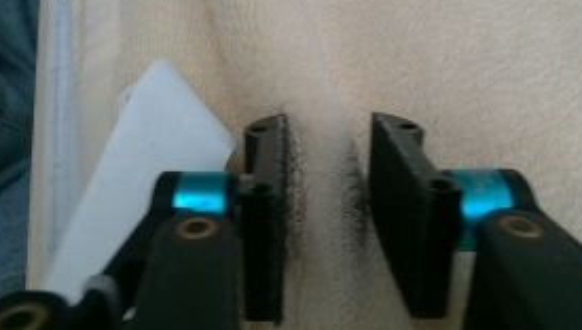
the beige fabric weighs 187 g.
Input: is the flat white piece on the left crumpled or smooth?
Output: it looks smooth.
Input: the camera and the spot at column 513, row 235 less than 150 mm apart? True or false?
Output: True
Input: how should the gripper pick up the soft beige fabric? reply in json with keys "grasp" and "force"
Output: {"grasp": "pinch a raised fold between the jaws", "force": "gentle but firm enough that it doesn't slip"}
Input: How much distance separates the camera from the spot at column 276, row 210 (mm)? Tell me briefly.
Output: It's roughly 76 mm from the lens.
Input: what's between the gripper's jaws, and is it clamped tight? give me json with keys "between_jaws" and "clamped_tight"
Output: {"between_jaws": "beige fabric", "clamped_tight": false}
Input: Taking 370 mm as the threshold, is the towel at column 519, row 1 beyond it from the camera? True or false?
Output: False
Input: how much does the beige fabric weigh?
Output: 187 g
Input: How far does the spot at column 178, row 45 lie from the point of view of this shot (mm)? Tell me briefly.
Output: The camera is 144 mm from the spot at column 178, row 45.
